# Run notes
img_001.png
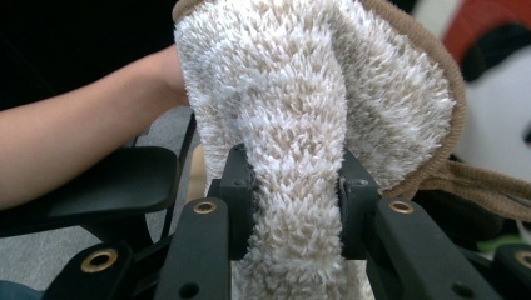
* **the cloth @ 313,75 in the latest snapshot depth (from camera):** 7.8 cm.
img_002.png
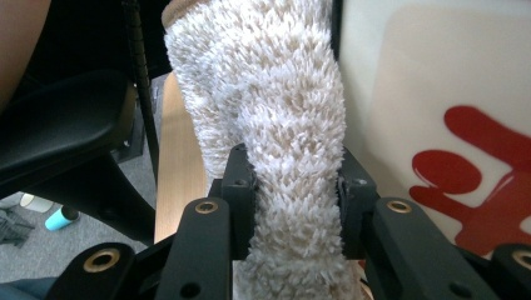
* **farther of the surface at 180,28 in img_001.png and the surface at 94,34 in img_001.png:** The surface at 94,34 in img_001.png.
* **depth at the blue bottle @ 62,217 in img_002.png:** 105.1 cm.
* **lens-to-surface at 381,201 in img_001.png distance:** 7.3 cm.
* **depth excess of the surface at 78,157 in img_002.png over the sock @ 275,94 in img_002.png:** 11.2 cm.
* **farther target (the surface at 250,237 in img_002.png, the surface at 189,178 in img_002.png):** The surface at 189,178 in img_002.png.
